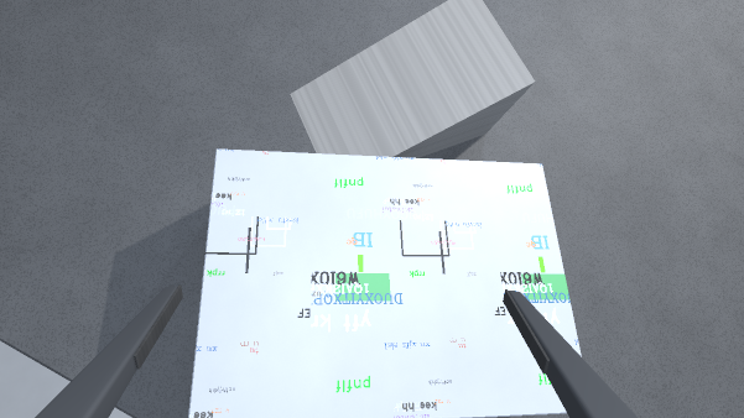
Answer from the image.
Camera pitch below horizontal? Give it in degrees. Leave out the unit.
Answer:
68
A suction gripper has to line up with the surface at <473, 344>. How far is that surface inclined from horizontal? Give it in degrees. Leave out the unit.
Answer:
0
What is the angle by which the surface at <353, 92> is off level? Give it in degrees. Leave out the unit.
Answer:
27
